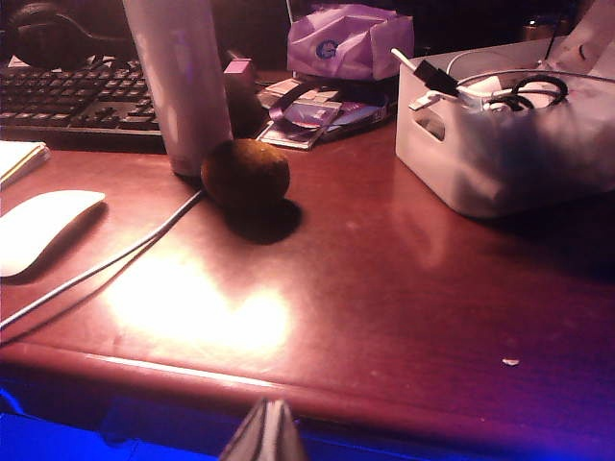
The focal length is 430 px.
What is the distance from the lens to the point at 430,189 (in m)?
0.372

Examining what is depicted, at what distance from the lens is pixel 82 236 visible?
34.1cm

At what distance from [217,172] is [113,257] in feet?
0.320

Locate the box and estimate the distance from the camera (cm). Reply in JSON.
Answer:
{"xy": [500, 163], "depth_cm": 30.6}

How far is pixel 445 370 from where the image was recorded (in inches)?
8.85

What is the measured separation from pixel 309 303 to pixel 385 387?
7.2cm

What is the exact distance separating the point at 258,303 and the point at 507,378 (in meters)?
0.145

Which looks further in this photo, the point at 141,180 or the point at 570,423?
the point at 141,180

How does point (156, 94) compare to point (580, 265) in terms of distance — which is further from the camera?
point (156, 94)

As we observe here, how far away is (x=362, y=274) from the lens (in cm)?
28.8

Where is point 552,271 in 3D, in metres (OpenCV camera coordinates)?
(0.151, 0.025, 0.280)

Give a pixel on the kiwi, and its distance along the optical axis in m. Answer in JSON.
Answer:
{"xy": [246, 174], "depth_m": 0.332}

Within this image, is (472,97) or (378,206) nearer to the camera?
(472,97)

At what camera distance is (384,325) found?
251 millimetres

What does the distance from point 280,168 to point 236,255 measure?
0.078m

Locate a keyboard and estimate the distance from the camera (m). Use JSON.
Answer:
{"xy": [77, 95], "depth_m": 0.528}

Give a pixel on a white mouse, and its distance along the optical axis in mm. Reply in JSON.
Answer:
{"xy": [38, 226], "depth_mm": 334}

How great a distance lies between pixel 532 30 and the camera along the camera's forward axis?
0.572 m

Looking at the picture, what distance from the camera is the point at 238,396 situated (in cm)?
21.9

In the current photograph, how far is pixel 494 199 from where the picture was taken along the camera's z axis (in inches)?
12.64

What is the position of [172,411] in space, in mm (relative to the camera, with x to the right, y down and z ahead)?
(-75, 95, 230)
